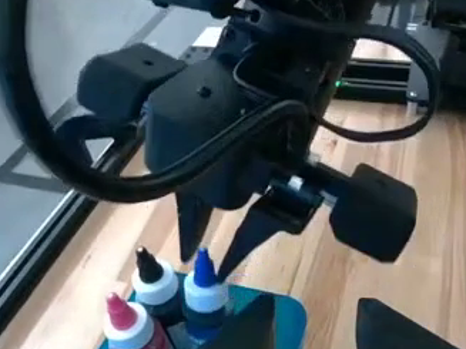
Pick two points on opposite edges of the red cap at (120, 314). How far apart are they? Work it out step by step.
True size ≈ 2.1 cm
Opposite edges: (107, 301), (132, 326)
Size in the image = √((132 − 107)² + (326 − 301)²) = 35 px
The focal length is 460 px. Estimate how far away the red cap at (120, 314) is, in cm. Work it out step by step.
Depth = focal length × true size ÷ size in the image = 460 × 2.1 ÷ 35 = 27.6 cm
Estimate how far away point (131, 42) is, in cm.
276.5
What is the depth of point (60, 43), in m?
2.838
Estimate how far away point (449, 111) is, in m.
0.559
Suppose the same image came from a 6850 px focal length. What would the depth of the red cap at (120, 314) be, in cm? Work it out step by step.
Depth = focal length × true size ÷ size in the image = 6850 × 2.1 ÷ 35 = 411.0 cm
